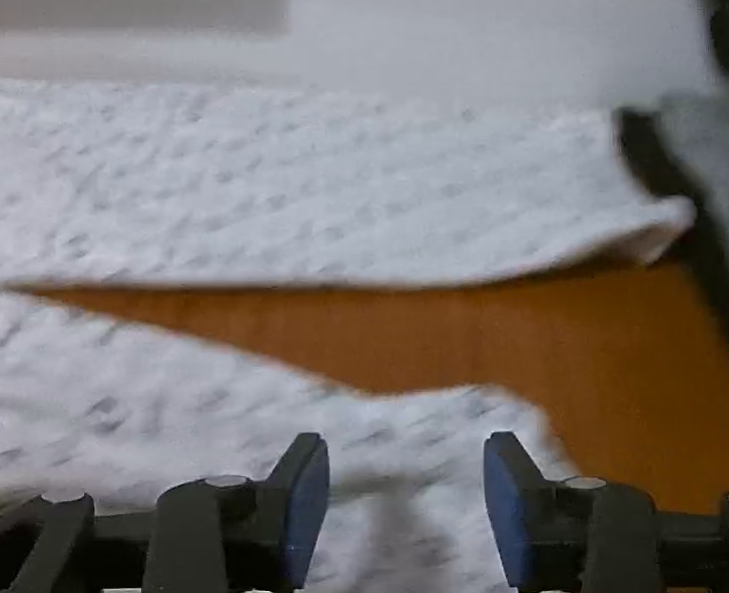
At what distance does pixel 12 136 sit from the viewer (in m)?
0.37

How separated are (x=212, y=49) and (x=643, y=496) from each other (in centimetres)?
41.6

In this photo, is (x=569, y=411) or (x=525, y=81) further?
(x=525, y=81)

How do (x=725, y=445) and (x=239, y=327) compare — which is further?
(x=239, y=327)

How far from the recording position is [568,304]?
29.3 cm

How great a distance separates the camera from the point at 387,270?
0.29 meters

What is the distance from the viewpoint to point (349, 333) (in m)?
0.27

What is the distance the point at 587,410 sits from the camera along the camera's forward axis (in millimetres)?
242

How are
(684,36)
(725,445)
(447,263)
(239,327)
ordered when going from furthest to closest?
(684,36) > (447,263) > (239,327) > (725,445)

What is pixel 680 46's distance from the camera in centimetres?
42.4

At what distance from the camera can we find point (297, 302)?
279 mm

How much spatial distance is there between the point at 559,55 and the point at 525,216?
6.10 inches

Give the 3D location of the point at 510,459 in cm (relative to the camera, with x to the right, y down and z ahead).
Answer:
(2.3, 2.7, 11.9)

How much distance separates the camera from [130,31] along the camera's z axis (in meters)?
0.44

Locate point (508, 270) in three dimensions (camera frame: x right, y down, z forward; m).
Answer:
(0.058, -0.010, 0.298)

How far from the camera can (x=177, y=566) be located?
0.08 m

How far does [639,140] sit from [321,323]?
0.25 meters

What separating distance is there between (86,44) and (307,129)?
0.561 ft

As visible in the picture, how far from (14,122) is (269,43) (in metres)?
0.16

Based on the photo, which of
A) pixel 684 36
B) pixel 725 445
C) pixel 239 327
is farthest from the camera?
pixel 684 36

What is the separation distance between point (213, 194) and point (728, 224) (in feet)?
0.78

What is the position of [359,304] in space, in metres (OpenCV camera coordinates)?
(-0.002, 0.003, 0.282)

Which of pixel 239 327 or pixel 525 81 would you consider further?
pixel 525 81
